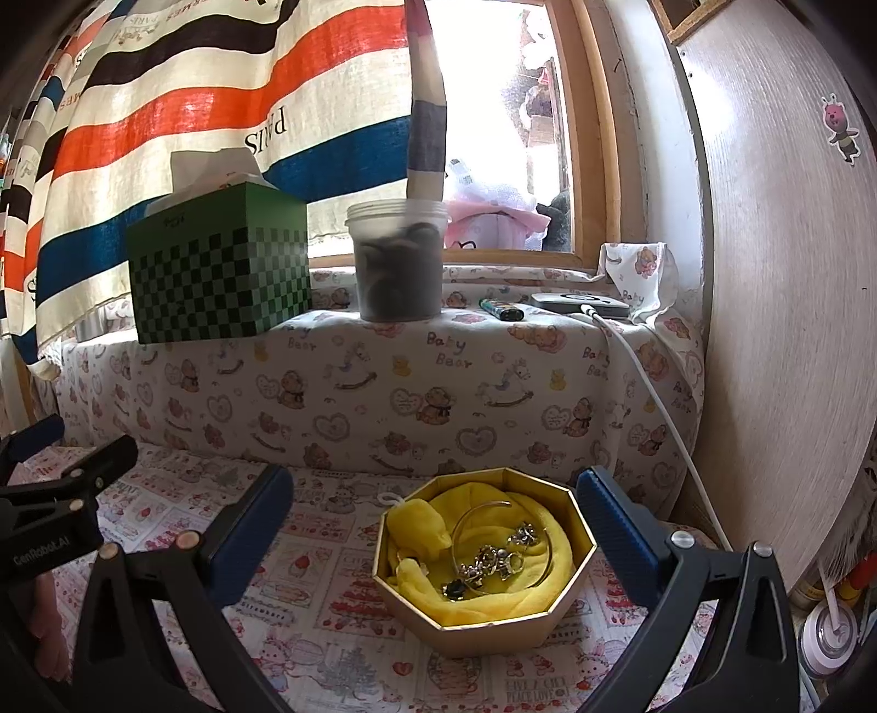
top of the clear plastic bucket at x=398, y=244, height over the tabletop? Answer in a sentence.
Measured up from the tabletop, the highest point of the clear plastic bucket at x=398, y=244 is at 236 mm.

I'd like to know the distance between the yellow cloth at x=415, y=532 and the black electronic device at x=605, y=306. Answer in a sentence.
A straight line from the yellow cloth at x=415, y=532 to the black electronic device at x=605, y=306 would be 250 mm long.

